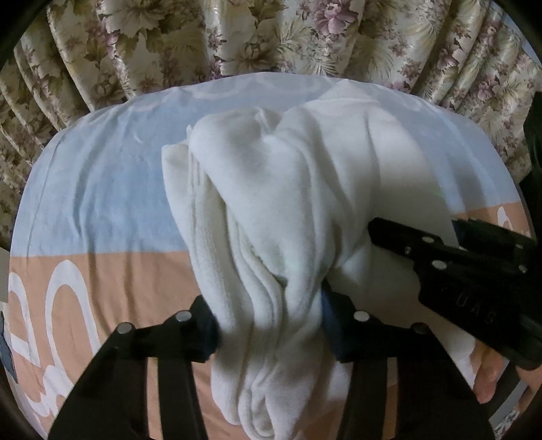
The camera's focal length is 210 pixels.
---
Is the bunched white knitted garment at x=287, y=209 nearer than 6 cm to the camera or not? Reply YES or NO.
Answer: NO.
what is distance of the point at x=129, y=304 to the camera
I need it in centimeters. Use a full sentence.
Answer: In this image, the depth of the point at x=129, y=304 is roughly 12.4 cm.
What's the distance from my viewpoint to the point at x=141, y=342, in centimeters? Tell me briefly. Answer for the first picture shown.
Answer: The camera depth at the point at x=141, y=342 is 5.8 cm.
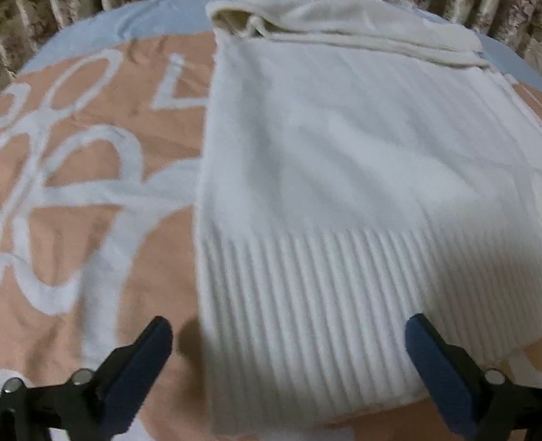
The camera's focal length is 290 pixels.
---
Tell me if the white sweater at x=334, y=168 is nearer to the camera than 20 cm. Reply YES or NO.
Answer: YES.
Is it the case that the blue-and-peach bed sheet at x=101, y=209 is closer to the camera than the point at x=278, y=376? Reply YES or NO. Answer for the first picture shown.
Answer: NO.
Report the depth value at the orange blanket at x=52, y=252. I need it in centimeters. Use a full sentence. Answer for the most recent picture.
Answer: Measured from the camera, the orange blanket at x=52, y=252 is 13.6 cm away.
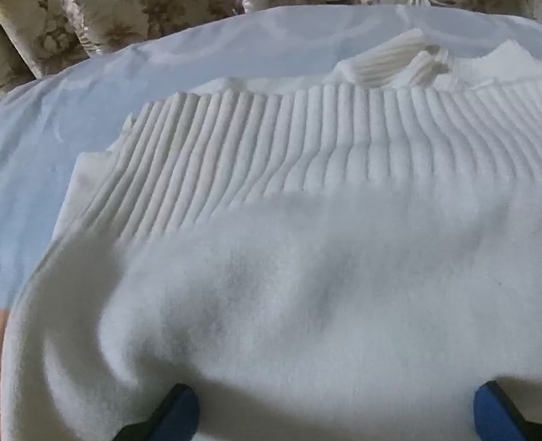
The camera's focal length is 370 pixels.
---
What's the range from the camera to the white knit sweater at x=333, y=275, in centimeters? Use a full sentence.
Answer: The depth of the white knit sweater at x=333, y=275 is 11.6 cm.
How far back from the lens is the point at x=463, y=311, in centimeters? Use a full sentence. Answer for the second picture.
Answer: The photo places the point at x=463, y=311 at a depth of 11.9 cm.
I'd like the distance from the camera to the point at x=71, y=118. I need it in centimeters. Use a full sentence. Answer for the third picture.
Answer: From the lens, the point at x=71, y=118 is about 25.1 cm away.
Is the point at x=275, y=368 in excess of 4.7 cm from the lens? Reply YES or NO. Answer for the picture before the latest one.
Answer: YES.
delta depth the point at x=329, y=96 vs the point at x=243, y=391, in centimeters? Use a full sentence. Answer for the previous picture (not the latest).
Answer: The depth gap between the point at x=243, y=391 and the farther point at x=329, y=96 is 10.4 cm.
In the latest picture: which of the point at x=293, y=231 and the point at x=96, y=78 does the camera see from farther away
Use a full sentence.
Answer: Between the point at x=96, y=78 and the point at x=293, y=231, the one that lies farther from the camera is the point at x=96, y=78.
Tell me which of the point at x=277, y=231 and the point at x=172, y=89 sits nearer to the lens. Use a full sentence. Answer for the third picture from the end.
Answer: Between the point at x=277, y=231 and the point at x=172, y=89, the one that comes first in depth is the point at x=277, y=231.
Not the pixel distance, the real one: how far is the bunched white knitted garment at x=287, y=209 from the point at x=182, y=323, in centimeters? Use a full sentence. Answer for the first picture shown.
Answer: Taking depth into account, the bunched white knitted garment at x=287, y=209 and the point at x=182, y=323 are 6.8 cm apart.
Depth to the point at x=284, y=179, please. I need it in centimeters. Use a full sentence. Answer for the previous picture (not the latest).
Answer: The camera is separated from the point at x=284, y=179 by 16.0 cm.
